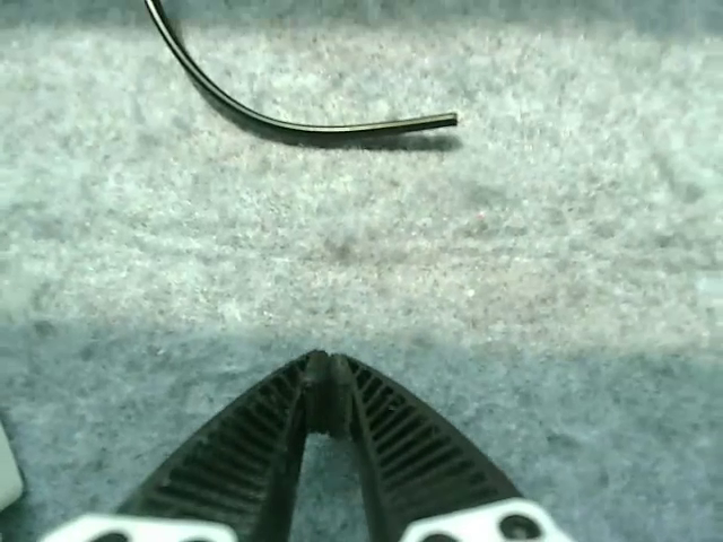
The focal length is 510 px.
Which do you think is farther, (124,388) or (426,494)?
(124,388)

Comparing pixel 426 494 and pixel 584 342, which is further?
pixel 584 342

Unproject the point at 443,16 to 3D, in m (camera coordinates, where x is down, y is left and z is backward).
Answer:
(-0.076, -0.019, -0.151)

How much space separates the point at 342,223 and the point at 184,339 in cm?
5.3

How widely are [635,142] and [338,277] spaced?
90 mm

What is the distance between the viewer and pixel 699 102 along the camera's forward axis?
142 mm

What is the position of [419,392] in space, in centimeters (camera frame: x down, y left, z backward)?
(3.2, -1.1, -13.5)

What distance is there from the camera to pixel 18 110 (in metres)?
0.149

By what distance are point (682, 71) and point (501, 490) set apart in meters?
0.128

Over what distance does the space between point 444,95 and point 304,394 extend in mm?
94

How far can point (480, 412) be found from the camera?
0.439ft

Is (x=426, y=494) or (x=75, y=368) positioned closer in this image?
(x=426, y=494)

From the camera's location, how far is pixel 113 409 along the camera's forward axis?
129 millimetres

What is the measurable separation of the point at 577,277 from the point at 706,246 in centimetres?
3.5

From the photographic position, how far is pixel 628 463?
129 mm

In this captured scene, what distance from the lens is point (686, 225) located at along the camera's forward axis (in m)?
0.137

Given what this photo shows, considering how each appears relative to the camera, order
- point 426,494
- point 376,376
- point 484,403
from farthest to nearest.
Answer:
point 484,403 > point 376,376 > point 426,494

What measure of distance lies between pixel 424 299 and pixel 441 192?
0.031m

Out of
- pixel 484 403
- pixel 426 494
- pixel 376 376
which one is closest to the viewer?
pixel 426 494

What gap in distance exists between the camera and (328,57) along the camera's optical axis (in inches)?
6.01

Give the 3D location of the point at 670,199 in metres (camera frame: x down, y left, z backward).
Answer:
(-0.020, -0.079, -0.138)

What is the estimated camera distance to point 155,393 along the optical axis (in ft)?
0.429

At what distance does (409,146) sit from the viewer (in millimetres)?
146
